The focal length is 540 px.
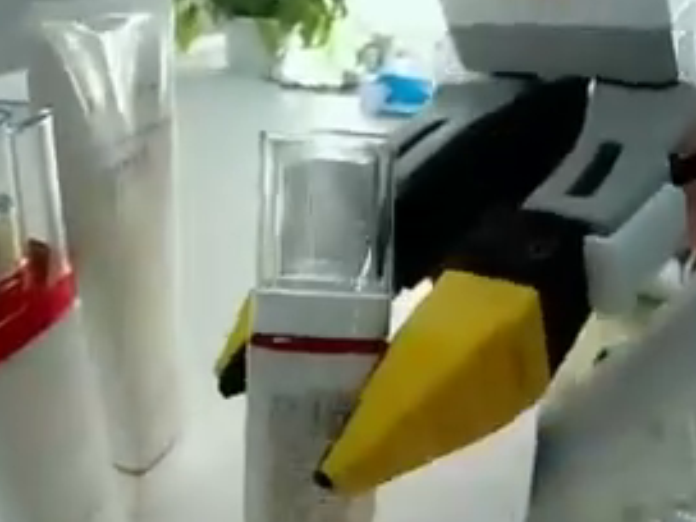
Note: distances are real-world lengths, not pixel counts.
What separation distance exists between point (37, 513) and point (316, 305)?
0.100 metres

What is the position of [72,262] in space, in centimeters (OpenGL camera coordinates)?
(-6.9, 0.2, -12.4)

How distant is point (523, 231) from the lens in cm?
10.9

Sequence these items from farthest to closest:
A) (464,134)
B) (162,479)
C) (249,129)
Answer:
(249,129), (162,479), (464,134)

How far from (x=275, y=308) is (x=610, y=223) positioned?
0.228ft

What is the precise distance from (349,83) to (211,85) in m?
0.292

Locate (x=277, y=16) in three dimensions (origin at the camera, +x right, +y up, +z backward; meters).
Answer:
(-0.128, 0.509, -1.035)

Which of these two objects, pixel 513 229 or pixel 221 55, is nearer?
pixel 513 229

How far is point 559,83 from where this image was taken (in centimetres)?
15.1

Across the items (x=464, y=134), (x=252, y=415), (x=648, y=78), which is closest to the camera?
(x=252, y=415)

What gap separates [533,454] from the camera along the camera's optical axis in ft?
0.842

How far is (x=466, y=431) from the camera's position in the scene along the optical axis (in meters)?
0.095

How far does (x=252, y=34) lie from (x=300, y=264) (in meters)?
1.073

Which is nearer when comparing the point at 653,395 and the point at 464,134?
the point at 464,134

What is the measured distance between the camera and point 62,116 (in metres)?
0.107

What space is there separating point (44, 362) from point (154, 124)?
7.1 centimetres

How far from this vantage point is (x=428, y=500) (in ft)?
0.725

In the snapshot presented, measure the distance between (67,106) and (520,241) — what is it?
0.330 feet

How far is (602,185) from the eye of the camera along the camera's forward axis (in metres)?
0.111

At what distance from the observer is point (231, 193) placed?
1.608 ft

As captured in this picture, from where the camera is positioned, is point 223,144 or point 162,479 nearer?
point 162,479

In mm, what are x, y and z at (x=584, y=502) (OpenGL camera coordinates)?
(117, -109, -223)

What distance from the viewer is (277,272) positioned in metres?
0.103
